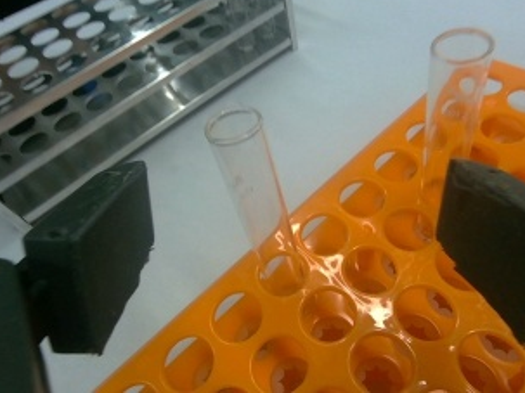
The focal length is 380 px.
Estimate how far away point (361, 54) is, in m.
0.290
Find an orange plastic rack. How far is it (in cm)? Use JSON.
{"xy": [382, 326], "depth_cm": 12.3}
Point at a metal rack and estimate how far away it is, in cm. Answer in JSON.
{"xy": [94, 64], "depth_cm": 21.2}
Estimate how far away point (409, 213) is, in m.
0.148
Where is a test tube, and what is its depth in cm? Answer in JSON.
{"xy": [461, 51], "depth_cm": 10.0}
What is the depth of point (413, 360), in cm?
11.5
